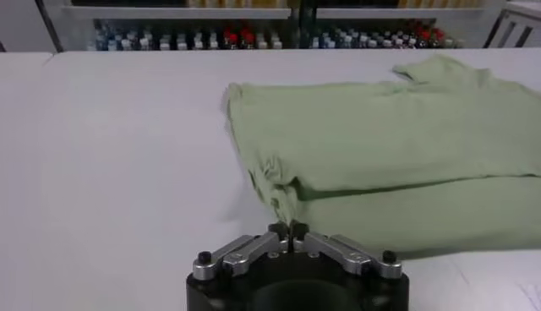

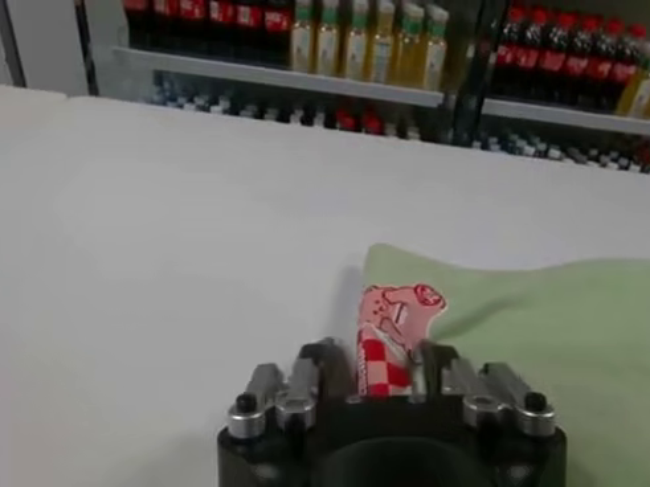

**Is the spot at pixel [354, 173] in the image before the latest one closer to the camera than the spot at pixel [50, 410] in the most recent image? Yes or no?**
no

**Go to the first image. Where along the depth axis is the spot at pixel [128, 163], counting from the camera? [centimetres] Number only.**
31.2

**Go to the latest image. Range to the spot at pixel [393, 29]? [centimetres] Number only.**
118.1

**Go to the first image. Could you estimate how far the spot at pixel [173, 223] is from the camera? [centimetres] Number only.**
25.7

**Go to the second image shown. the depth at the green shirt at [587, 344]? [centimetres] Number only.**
26.9

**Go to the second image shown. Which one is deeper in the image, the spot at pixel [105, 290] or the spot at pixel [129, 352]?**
spot at pixel [105, 290]

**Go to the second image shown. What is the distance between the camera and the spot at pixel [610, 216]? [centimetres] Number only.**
43.8

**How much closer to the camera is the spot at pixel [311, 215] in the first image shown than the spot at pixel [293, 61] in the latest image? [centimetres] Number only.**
92.4

